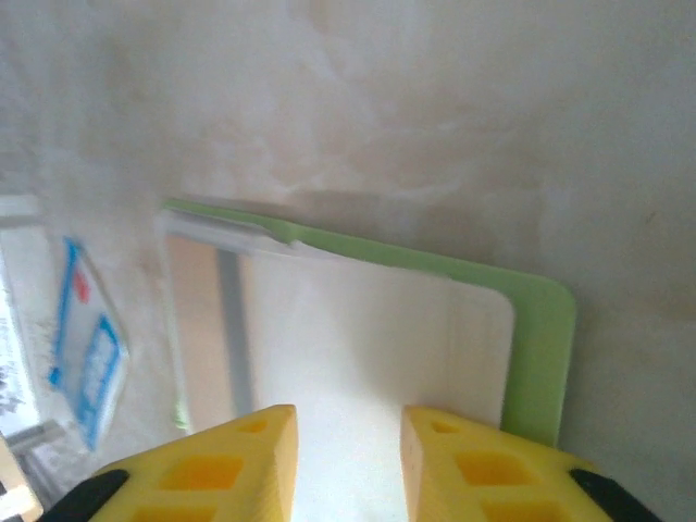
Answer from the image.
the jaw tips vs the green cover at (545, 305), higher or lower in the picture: Lower.
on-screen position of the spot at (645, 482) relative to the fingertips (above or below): Below.
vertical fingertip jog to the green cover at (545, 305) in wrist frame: Up by 31 mm.
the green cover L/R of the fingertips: Right.
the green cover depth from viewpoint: 80 mm.
